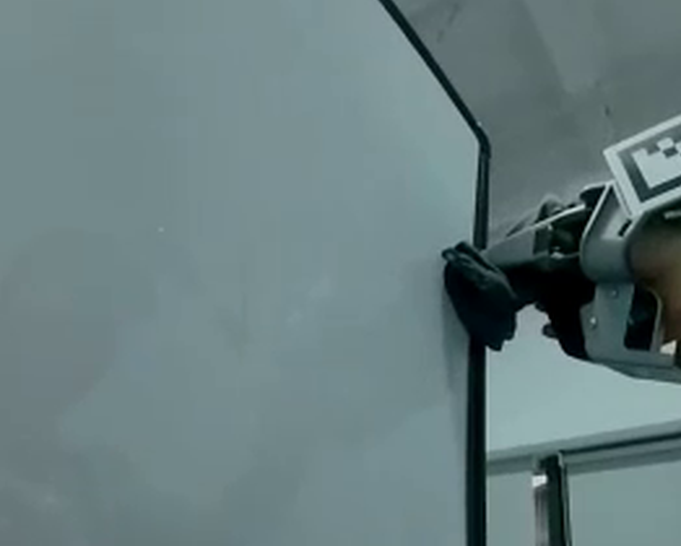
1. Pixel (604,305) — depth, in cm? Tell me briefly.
The z-distance from the camera to pixel (604,305) is 20.5 cm.
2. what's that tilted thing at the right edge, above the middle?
It's a square black-and-white fiducial marker.
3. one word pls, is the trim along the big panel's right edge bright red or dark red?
Black
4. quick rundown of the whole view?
A large, plain grey-blue panel fills most of the left side. On the right, a mechanical gripper-like device reaches in and its dark tip is at the panel's edge. A framed, pale structure shows at the lower right.
